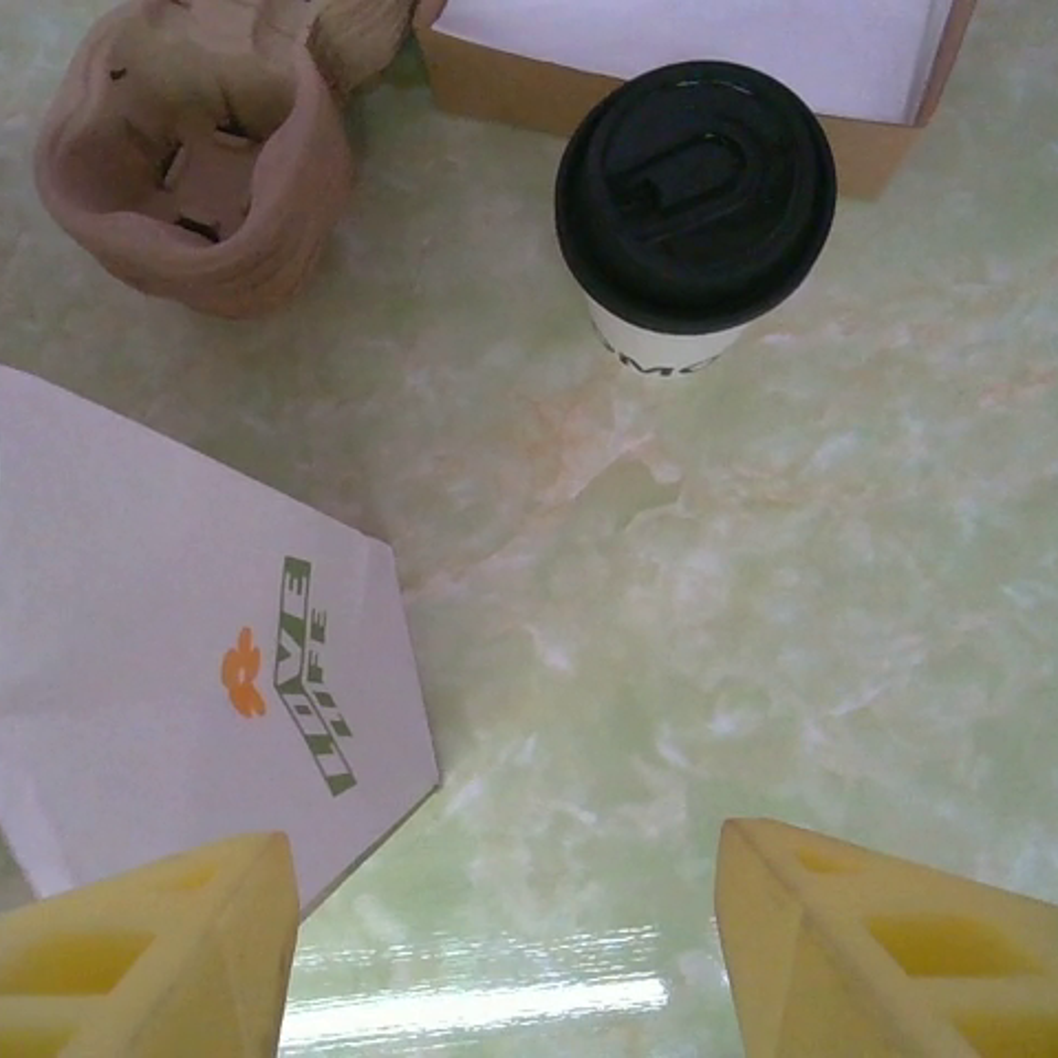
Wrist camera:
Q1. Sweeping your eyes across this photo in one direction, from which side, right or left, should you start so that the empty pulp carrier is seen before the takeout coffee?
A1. left

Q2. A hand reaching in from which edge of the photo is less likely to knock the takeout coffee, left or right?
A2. left

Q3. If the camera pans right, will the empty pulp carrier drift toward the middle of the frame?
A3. no

